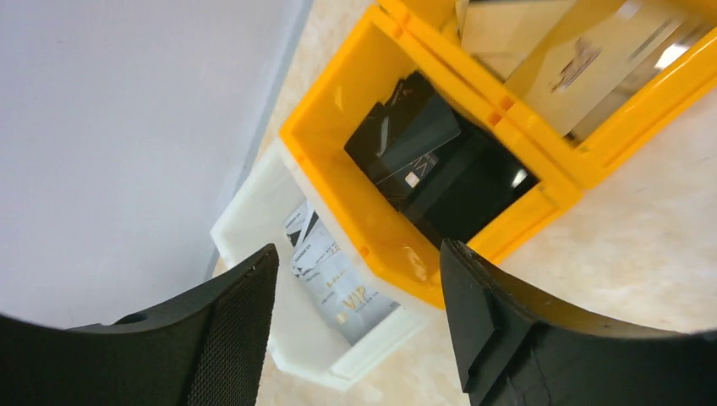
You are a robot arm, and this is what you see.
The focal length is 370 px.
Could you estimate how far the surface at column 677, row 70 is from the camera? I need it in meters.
0.178

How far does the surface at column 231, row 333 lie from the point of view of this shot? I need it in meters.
0.093

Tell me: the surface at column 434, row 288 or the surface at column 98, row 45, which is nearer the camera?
surface at column 434, row 288

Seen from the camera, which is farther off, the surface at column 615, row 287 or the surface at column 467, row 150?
surface at column 467, row 150

